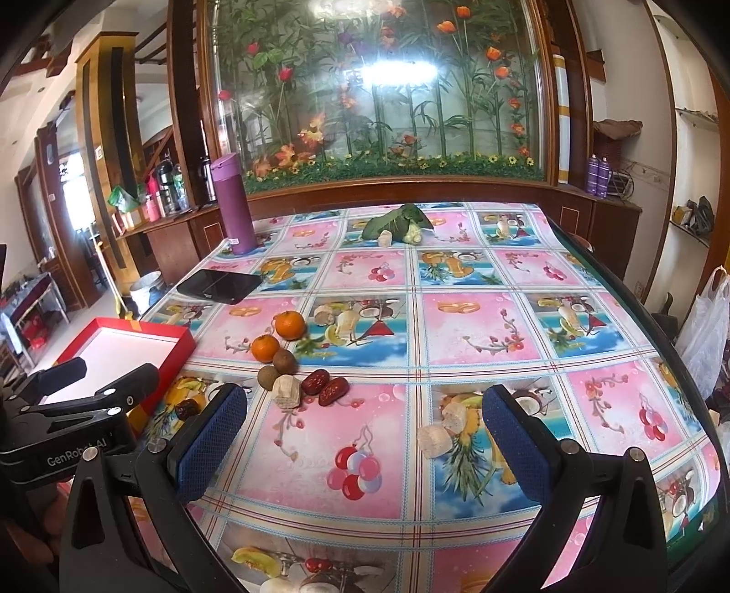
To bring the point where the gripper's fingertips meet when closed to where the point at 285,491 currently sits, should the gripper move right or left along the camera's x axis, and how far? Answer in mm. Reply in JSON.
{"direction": "left", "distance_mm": 58}

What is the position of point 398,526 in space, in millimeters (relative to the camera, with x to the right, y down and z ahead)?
(24, 145, 140)

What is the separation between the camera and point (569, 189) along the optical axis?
3.555ft

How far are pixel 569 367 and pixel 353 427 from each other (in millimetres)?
226

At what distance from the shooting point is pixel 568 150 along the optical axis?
1.071 meters

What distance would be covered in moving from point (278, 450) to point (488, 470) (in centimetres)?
16.4

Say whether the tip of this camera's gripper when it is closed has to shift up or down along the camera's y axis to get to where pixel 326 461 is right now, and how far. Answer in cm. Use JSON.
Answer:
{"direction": "down", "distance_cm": 8.3}

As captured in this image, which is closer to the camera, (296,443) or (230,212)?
(296,443)

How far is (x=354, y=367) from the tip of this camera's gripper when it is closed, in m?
0.147

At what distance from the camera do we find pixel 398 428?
0.210 meters

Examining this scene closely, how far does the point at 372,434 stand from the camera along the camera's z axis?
0.209 meters

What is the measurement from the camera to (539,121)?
3.311ft

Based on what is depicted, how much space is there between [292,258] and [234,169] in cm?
23.3

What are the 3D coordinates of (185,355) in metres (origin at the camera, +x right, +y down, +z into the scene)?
(-0.221, 0.063, 0.294)

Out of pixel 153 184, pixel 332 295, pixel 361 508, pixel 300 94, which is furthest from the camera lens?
pixel 153 184

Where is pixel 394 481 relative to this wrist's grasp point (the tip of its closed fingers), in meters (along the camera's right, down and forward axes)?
(0.022, 0.090, 0.042)

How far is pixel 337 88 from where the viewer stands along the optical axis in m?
1.081

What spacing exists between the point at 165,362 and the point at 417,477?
282 mm

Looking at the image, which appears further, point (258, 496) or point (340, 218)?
point (340, 218)

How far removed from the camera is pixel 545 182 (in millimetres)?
1130

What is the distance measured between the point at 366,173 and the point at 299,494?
139.1 centimetres

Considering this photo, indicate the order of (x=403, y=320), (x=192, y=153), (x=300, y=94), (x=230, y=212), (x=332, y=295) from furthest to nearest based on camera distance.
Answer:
(x=192, y=153) > (x=300, y=94) > (x=230, y=212) > (x=332, y=295) > (x=403, y=320)

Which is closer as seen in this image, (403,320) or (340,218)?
(403,320)

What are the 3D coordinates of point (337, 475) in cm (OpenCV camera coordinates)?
(-1.9, 12.6, 18.0)

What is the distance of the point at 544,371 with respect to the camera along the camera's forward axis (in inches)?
9.16

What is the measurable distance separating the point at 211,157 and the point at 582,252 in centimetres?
169.0

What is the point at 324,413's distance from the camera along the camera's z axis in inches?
9.00
